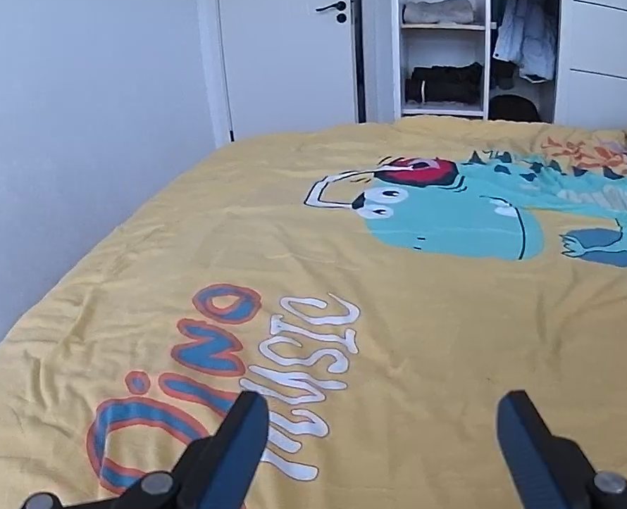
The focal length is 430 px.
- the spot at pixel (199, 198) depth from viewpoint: 101.6 centimetres
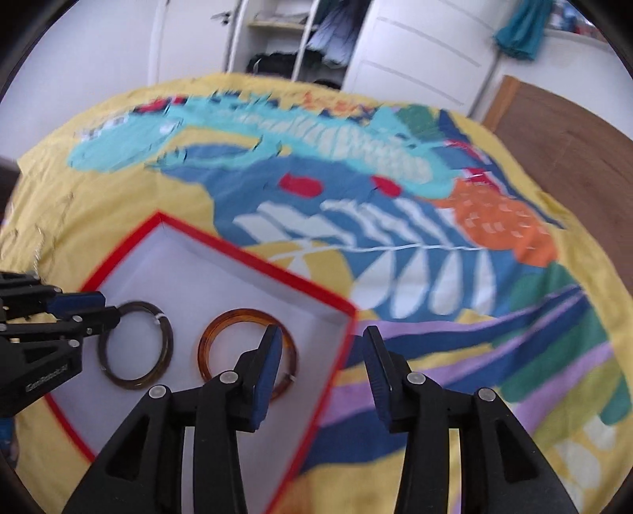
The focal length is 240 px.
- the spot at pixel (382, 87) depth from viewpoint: 101.5 centimetres
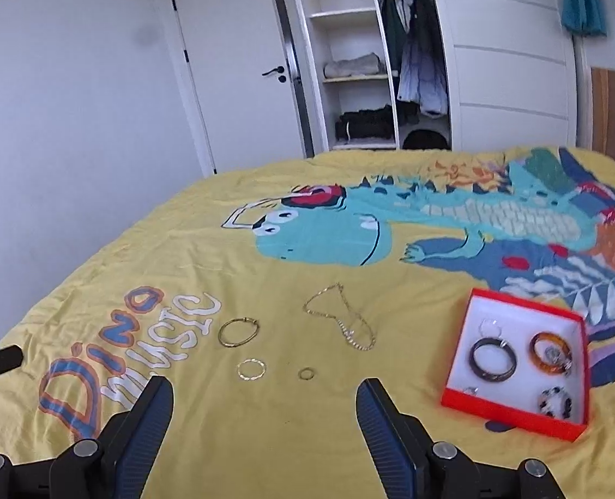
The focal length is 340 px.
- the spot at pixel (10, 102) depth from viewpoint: 101.8 centimetres
